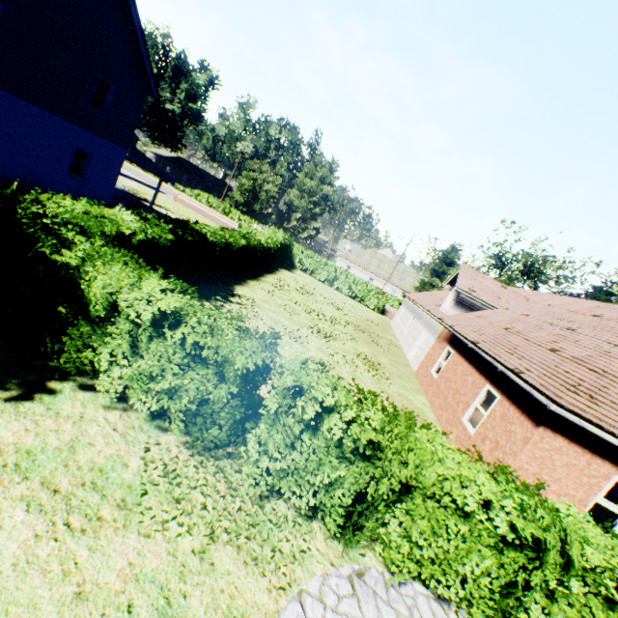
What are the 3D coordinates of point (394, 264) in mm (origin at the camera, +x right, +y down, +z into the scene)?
(17570, -9232, 63531)

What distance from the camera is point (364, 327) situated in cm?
2361

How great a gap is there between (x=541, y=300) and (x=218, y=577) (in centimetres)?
2028

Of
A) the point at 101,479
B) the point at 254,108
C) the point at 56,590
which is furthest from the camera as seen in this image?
the point at 254,108

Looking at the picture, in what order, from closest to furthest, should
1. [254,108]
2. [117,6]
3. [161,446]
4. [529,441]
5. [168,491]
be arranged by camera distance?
[168,491], [161,446], [529,441], [117,6], [254,108]

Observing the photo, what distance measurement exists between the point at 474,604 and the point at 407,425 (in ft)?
9.94

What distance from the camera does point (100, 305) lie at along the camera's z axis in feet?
16.9

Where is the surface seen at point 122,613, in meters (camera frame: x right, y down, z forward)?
(-1.89, 3.08, 3.12)

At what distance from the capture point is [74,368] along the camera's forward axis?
5328 mm

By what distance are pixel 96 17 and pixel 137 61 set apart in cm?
263

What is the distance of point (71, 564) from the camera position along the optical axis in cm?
327

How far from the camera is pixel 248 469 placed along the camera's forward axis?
5188mm

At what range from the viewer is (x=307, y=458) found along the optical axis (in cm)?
498

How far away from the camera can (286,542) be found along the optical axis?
4.68 m

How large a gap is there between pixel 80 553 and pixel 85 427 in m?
1.90

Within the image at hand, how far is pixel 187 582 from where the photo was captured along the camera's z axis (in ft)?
11.9

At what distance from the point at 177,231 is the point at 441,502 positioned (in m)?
11.0

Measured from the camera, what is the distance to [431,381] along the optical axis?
1528 cm

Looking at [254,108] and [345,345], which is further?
[254,108]

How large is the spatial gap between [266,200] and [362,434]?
79.5 m

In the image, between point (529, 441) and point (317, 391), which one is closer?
point (317, 391)

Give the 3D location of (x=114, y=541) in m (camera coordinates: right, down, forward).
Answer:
(-2.29, 2.74, 3.64)

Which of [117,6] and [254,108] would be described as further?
[254,108]
